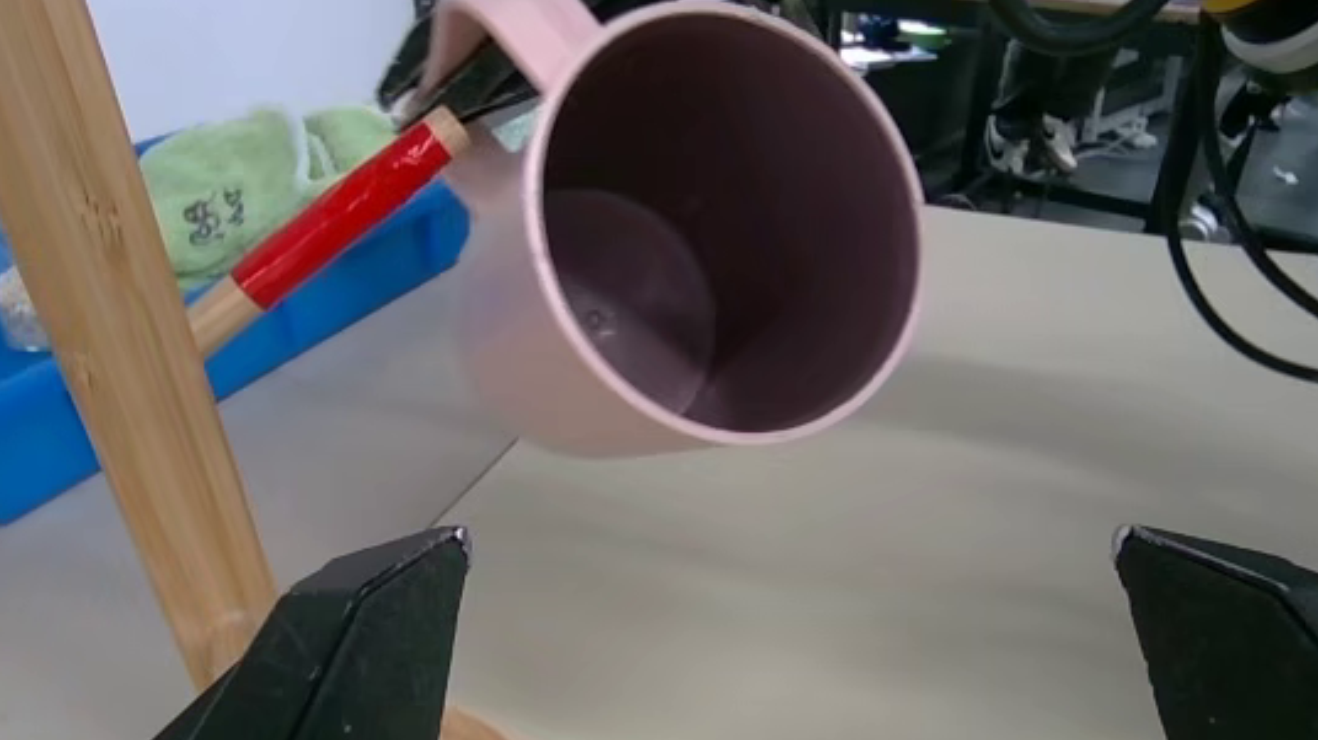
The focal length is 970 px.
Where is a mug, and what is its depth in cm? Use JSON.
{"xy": [684, 274], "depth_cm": 22.6}
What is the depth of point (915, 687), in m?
0.34
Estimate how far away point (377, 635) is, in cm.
7.7
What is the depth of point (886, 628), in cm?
36.5
